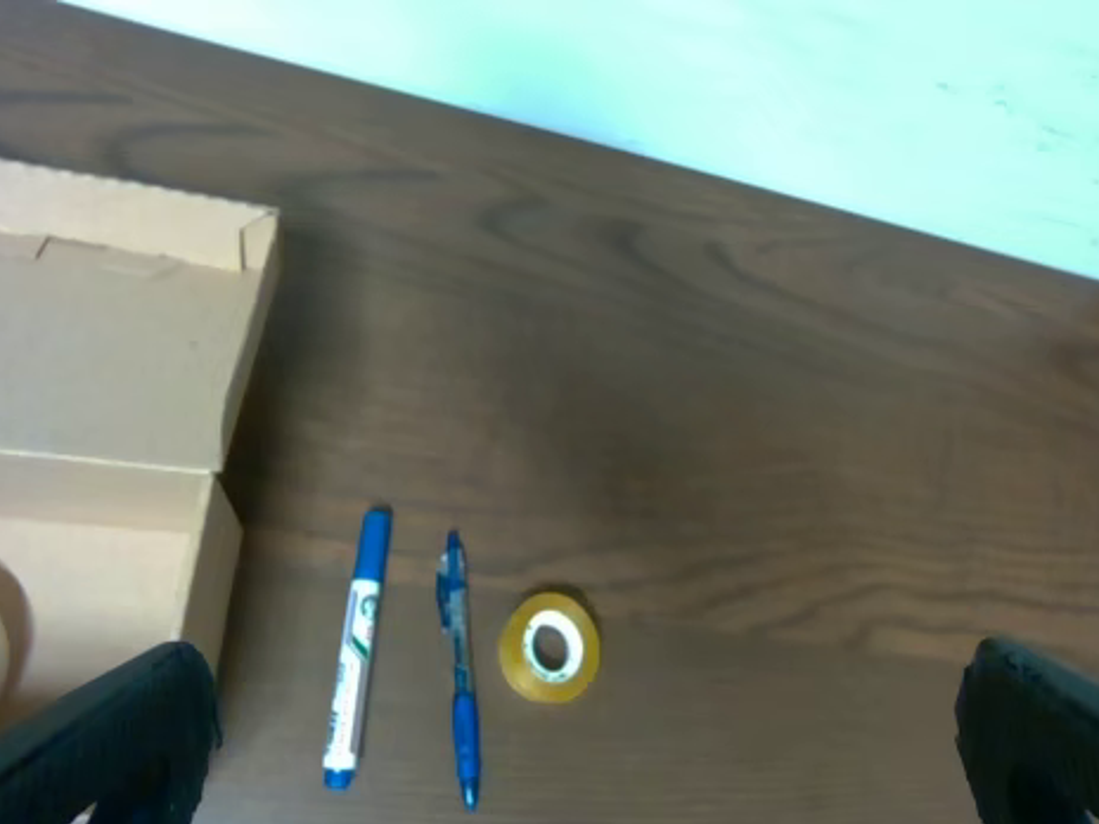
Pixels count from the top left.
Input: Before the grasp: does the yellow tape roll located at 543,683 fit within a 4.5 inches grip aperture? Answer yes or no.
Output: yes
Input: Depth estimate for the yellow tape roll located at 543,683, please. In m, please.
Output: about 0.413 metres
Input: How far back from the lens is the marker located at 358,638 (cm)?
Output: about 39.9 centimetres
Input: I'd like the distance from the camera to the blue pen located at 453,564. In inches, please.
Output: about 17.2 inches
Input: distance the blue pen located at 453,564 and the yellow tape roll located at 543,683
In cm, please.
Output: about 8.3 centimetres
